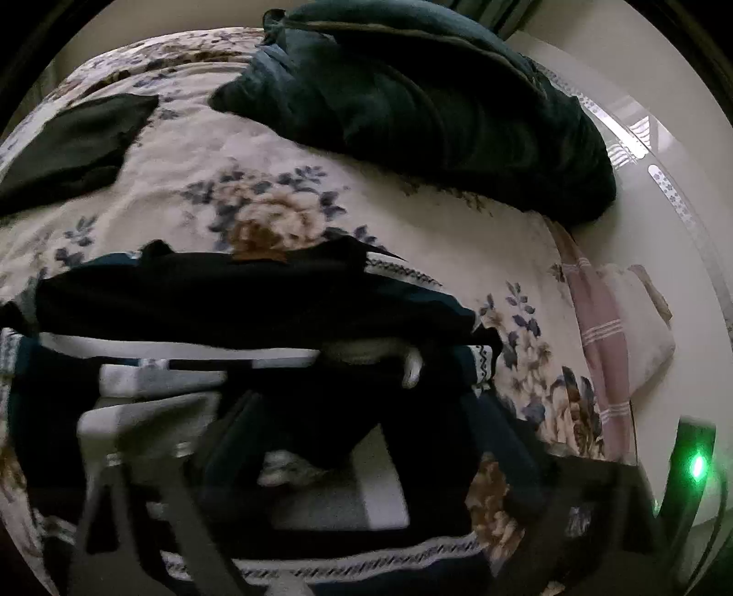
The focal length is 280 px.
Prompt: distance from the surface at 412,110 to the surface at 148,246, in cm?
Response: 32.2

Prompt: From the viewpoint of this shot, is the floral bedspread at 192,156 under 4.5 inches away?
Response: no

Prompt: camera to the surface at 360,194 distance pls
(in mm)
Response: 324

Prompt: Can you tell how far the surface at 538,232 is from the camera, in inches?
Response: 19.0

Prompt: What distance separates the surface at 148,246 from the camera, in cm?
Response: 19.1

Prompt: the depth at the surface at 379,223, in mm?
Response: 314

